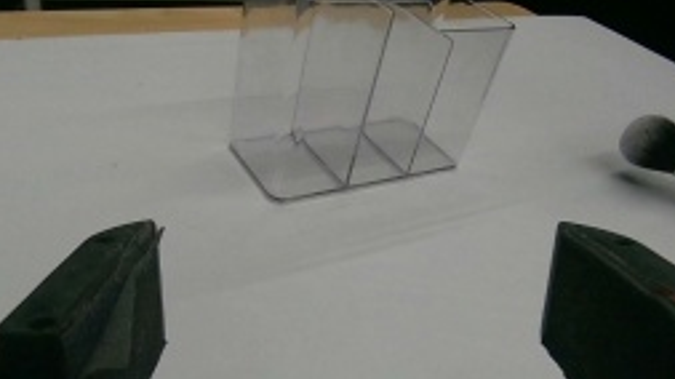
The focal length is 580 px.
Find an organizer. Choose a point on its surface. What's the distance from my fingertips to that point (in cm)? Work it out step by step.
Where the fingertips would meet: at (348, 271), depth ≈ 11.4 cm
Organizer: at (372, 46), depth ≈ 25.2 cm
Ahead = object depth − fingertip depth = 25.2 − 11.4 = 13.8 cm
Right of the fingertips ≈ 2.2 cm
Down from the fingertips ≈ -8.9 cm
Distance = √(ahead² + right² + down²) = √(13.8² + 2.2² + (-8.9)²) = 16.6 cm
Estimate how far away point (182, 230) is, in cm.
26.2
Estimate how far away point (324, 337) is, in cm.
22.9
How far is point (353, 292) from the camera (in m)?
0.25
